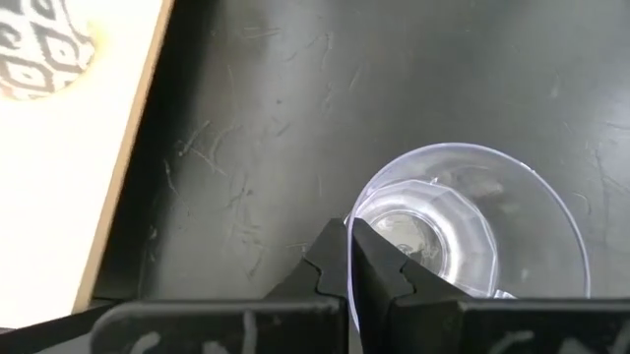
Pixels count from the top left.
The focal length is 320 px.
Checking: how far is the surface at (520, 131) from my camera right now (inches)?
8.1 inches, roughly.
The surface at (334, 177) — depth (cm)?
Estimated at 18.9 centimetres.
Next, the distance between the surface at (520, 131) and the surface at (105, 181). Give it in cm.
I get 23.9 centimetres.
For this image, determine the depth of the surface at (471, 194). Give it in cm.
The camera is 13.5 centimetres from the surface at (471, 194).
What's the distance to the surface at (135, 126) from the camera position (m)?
About 0.154 metres from the camera.
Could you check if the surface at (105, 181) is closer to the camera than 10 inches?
yes
